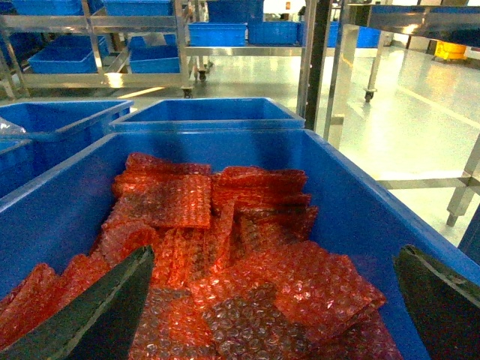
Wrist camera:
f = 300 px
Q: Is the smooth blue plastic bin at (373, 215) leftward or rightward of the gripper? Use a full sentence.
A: The lateral correction needed for the smooth blue plastic bin at (373, 215) is to the right.
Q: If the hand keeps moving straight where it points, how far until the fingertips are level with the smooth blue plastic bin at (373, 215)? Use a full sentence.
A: The remaining forward travel before the fingers are even with the smooth blue plastic bin at (373, 215) is 15 cm.
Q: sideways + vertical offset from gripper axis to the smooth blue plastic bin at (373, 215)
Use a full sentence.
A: In gripper coordinates, pointing the fingers straight at the smooth blue plastic bin at (373, 215) calls for a shift of 11 cm to the right and 9 cm down.
